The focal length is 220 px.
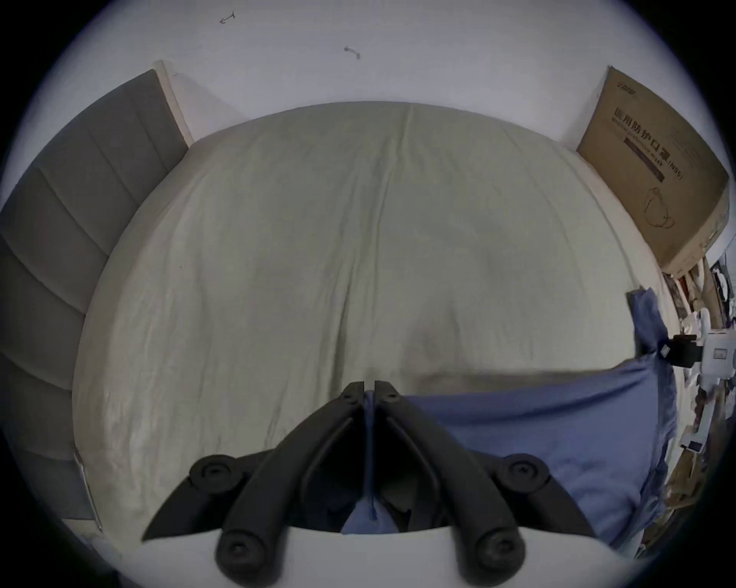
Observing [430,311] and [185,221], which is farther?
[185,221]

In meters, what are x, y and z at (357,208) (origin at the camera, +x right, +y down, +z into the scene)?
(-0.012, -0.099, 0.236)

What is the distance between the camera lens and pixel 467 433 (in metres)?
0.13

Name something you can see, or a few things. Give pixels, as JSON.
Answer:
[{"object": "grey padded headboard", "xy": [81, 191]}]

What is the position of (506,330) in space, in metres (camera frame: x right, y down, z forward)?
(0.124, 0.032, 0.169)

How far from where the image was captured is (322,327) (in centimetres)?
17.4

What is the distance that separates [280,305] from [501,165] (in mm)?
415

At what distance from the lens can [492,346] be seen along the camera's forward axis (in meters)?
0.16

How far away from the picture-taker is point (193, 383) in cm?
14.8

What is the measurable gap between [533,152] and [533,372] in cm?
53.9

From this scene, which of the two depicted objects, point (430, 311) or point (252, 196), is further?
point (252, 196)

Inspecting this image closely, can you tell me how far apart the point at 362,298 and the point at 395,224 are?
94 mm

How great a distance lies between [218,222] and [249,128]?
42.4cm

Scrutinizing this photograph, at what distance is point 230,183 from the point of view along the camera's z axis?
0.28 m

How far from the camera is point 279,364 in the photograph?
6.29 inches

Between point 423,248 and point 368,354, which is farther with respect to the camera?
point 423,248

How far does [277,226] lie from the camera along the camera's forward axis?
228mm

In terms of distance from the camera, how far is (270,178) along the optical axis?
0.28m
